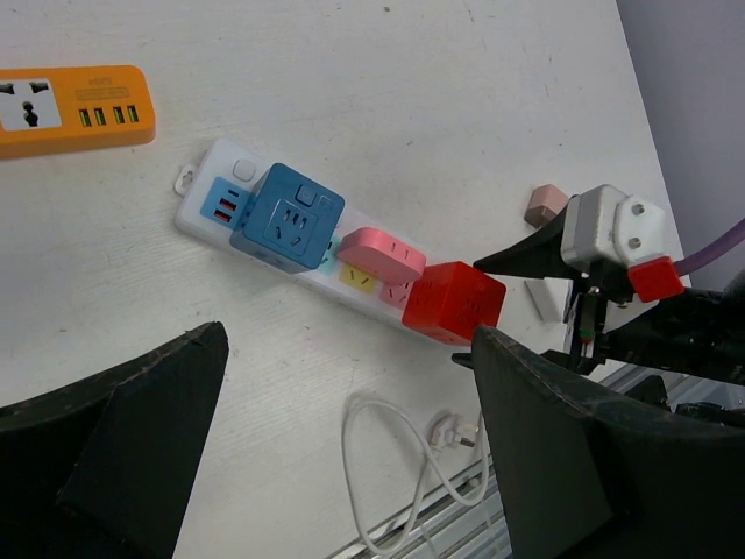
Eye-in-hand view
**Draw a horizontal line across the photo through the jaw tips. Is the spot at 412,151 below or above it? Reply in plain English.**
The spot at 412,151 appears above the jaw tips in the photo.

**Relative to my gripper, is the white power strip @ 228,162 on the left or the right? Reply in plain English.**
The side of the gripper that the white power strip @ 228,162 is on is the left.

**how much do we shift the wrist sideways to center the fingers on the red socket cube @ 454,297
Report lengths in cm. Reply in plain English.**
Seen from the wrist camera, the red socket cube @ 454,297 is offset from the fingertips by 8 centimeters to the right.

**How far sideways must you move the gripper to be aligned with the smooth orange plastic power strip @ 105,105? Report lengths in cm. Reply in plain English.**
To line the gripper up with the smooth orange plastic power strip @ 105,105, it needs to move 18 centimeters to the left.

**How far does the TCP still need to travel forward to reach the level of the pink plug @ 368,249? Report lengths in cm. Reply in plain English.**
Projected onto the approach axis, the distance from the fingertips to the pink plug @ 368,249 comes to 16 centimeters.

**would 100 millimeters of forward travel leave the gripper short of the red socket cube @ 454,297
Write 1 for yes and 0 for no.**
1

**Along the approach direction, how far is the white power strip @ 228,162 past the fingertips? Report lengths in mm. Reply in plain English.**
Looking down the gripper's axis, the fingertips are behind the white power strip @ 228,162 by 222 millimeters.

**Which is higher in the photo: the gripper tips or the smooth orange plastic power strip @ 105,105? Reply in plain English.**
In the photo, the smooth orange plastic power strip @ 105,105 appears higher than the gripper tips.

